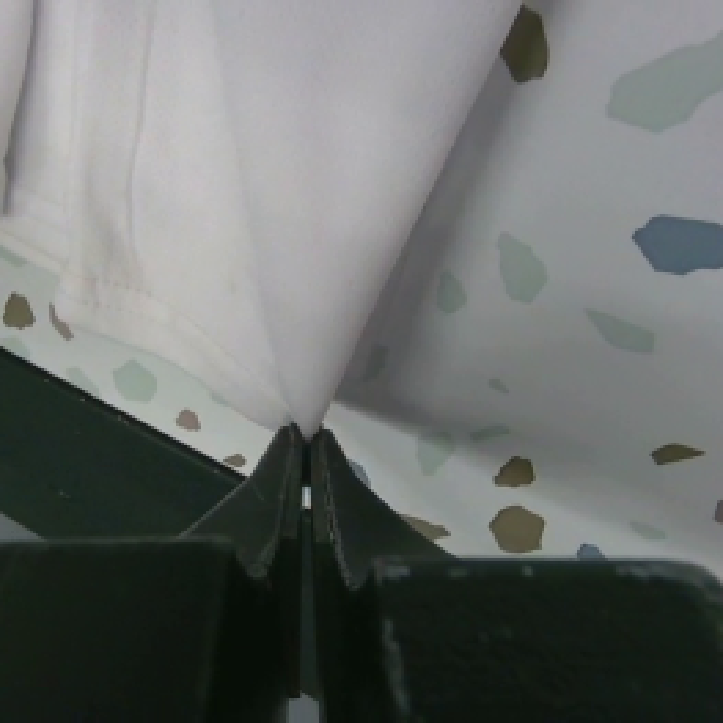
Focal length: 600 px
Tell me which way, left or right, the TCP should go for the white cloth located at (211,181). Left
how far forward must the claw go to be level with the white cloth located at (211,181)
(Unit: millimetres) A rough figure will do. ~36 mm
